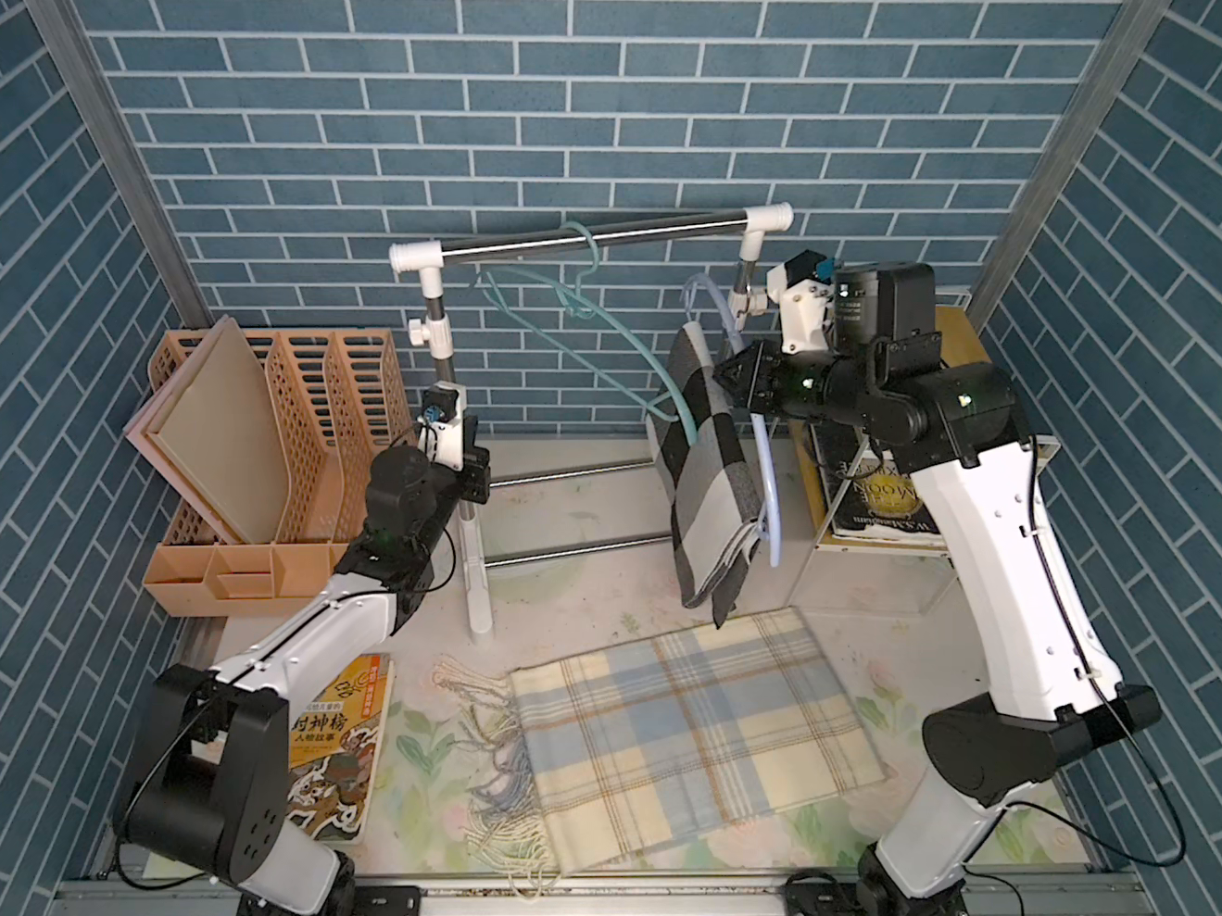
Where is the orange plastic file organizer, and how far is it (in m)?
(317, 426), 1.130 m
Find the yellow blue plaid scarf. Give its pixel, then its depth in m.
(661, 739), 0.879 m
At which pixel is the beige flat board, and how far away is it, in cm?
(228, 444), 96.9 cm
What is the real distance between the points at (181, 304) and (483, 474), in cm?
61.1
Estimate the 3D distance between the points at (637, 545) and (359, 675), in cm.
44.3
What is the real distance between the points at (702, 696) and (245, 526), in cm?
67.6
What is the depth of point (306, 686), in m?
0.513
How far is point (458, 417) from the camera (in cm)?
72.1
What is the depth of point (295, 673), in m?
0.498
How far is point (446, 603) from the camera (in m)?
0.975
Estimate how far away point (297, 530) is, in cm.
106.6
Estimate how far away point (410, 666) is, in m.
0.948
